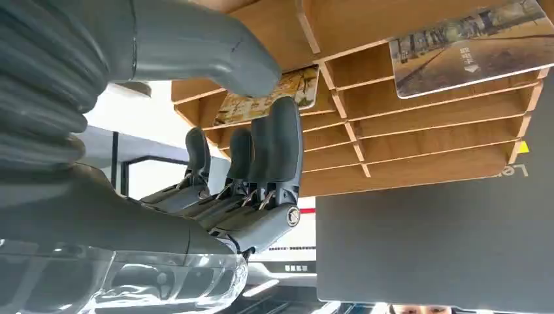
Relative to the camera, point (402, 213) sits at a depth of 29.1 cm.
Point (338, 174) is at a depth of 26.3 cm.
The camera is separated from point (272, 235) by 12.5 cm.
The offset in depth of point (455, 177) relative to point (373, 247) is -7.0 cm.
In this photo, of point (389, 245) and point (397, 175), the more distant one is point (389, 245).
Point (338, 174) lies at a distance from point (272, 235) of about 15.1 cm.
